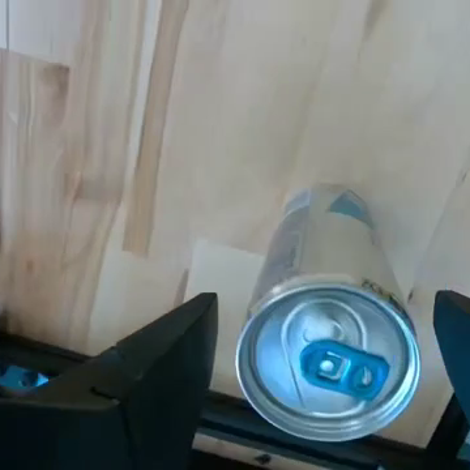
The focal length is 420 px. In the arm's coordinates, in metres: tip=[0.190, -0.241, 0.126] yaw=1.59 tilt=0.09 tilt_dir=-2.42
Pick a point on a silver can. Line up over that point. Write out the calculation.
Silver can: at (328, 328)
Spot straight below the gripper: (330, 307)
Offset right in the picture ≈ 0.000 m
Offset up in the picture ≈ -0.005 m
Picture right, in the arm's axes = (cos(yaw), sin(yaw)) = (cos(1.59), sin(1.59)) = (-0.019, 1.000)
Picture up, in the arm's axes = (-sin(yaw), cos(yaw)) = (-1.000, -0.019)
Move = offset right × picture right + offset up × picture up = 0.000 × (-0.019, 1.000) + (-0.005) × (-1.000, -0.019) = (0.005, 0.000) m
Target = tip + move = (0.190, -0.241) + (0.005, 0.000) = (0.195, -0.241) m
Length of the move = √(0.005² + 0.000²) = 0.005 m
Lined up to begin with (within 0.02 m)? 0.005 < 0.02, so yes
